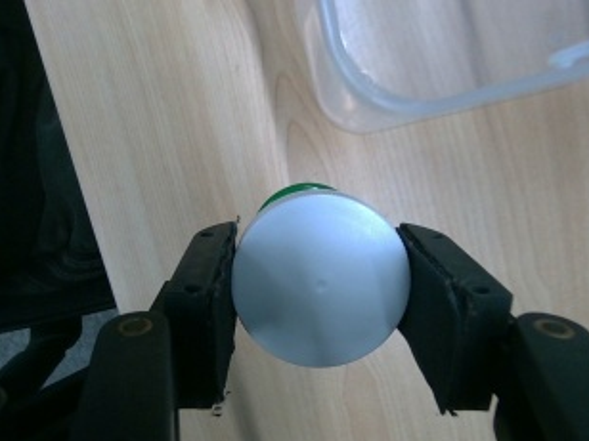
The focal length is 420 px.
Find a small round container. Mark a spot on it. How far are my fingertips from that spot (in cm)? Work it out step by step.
Where the fingertips would meet: pixel (313, 253), depth ≈ 11.2 cm
Small round container: pixel (322, 272), depth ≈ 8.8 cm
Ahead = object depth - fingertip depth = 8.8 - 11.2 = -2.4 cm
Right of the fingertips ≈ 0.0 cm
Down from the fingertips ≈ 0.3 cm
Distance = √(ahead² + right² + down²) = √((-2.4)² + 0.0² + 0.3²) = 2.4 cm
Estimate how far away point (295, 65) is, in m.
0.245
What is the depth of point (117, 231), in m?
0.253
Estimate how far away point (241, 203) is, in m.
0.253
